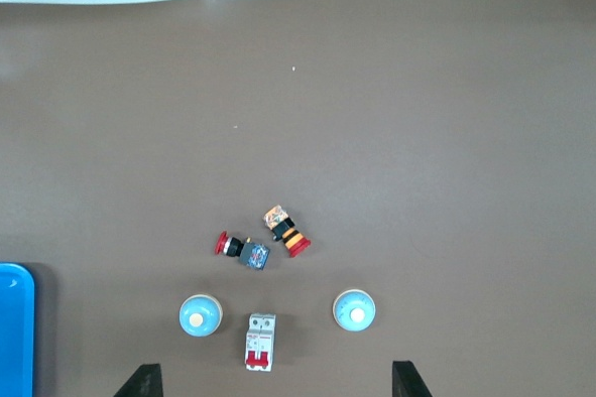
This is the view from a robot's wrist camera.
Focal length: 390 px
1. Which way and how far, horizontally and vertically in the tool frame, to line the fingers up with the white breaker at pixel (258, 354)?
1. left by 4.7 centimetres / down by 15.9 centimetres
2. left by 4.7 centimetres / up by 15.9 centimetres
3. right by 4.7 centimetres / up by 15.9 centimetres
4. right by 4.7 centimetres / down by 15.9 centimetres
1
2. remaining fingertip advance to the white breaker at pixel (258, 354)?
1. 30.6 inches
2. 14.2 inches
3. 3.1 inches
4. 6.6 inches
2
